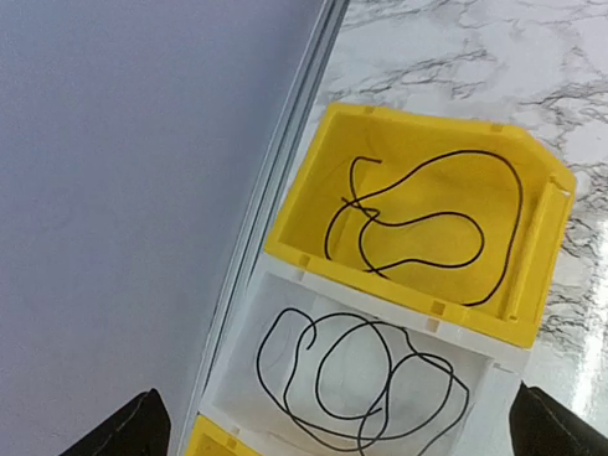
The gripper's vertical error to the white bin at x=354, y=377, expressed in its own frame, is 15.5 cm down.
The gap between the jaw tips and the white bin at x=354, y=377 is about 21.7 cm.
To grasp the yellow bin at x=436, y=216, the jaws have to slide right.
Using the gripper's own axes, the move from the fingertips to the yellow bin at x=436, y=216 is 7.5 cm to the right, 5.3 cm down and 21.9 cm forward.
